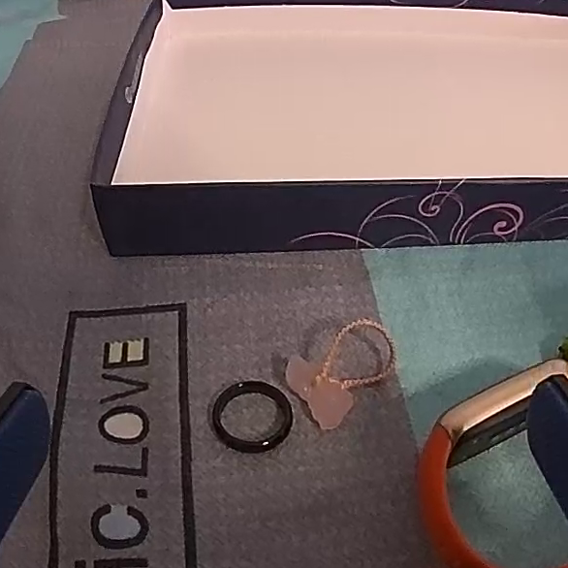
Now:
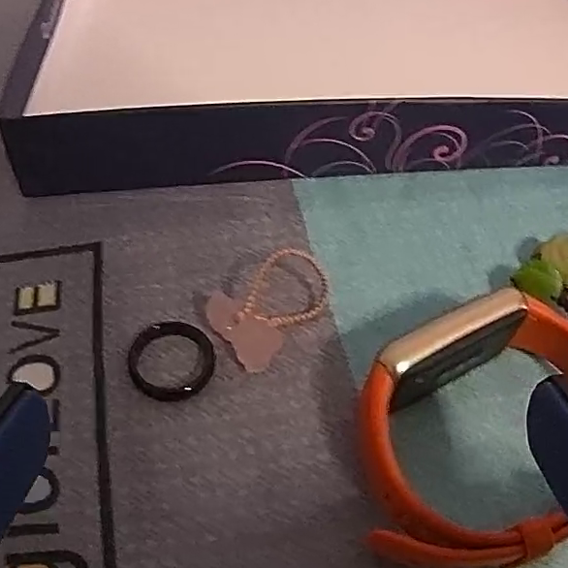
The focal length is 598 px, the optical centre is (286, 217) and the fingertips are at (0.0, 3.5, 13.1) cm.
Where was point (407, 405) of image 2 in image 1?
[462, 463]
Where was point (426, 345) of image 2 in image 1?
[483, 410]
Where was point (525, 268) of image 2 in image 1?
out of view
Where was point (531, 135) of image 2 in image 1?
out of view
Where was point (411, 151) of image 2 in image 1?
[472, 227]
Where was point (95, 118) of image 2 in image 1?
[183, 190]
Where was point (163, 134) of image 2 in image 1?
[246, 206]
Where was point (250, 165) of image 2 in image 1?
[325, 236]
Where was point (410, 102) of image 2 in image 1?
[473, 182]
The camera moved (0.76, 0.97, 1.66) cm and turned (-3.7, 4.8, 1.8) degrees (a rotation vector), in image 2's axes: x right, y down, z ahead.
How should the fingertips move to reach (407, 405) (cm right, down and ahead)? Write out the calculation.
Match in image 1: (462, 463)
Lens distortion: too large to triangulate
Depth by eye: about 13.9 cm
Right of the camera: about 3.0 cm
Down from the camera: about 4.6 cm
From the fingertips = (right, down, depth) - fingertips = (3.0, 4.6, 13.9) - (0.0, 3.5, 13.1) = (3.0, 1.1, 0.8) cm
Would the fingertips close on that exact spot? maybe
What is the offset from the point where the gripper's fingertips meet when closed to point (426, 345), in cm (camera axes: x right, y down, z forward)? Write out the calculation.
Match in image 1: (483, 410)
Lens distortion: too large to triangulate
Depth by eye: about 12.7 cm
Right of the camera: about 3.1 cm
Down from the camera: about 2.8 cm
From the fingertips = (right, down, depth) - fingertips = (3.1, 2.8, 12.7) - (0.0, 3.5, 13.1) = (3.1, -0.7, -0.4) cm
Would the fingertips close on that exact spot? maybe
